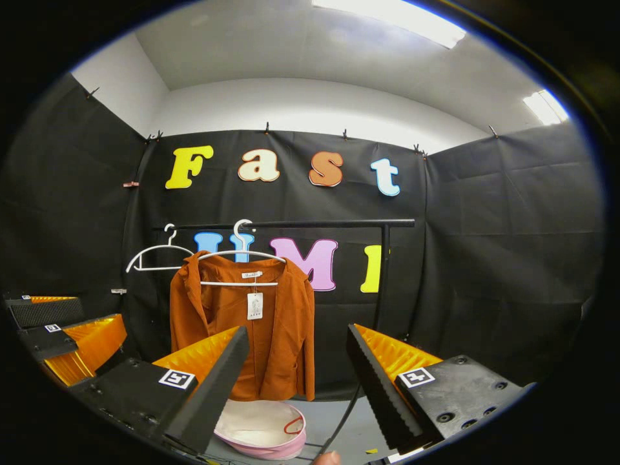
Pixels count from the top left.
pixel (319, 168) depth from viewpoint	115 centimetres
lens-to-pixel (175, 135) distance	100 centimetres
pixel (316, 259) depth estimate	107 centimetres
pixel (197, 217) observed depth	99 centimetres
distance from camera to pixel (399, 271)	113 centimetres
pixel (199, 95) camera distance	115 centimetres
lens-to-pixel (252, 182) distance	108 centimetres
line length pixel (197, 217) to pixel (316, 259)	70 centimetres
